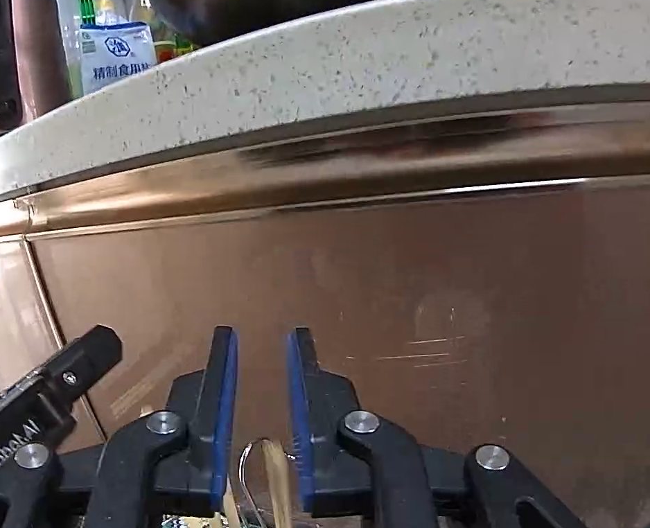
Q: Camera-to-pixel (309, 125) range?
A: 17.6 cm
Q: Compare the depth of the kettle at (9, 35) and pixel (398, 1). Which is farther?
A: The kettle at (9, 35)
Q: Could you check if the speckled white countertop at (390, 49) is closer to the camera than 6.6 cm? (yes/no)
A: No
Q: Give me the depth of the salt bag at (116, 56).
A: 46.6 cm
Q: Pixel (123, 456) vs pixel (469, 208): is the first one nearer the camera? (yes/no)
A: Yes
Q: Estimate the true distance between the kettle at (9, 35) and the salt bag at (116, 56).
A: 18.9 cm
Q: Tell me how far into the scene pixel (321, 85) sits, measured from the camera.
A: 16.5 cm
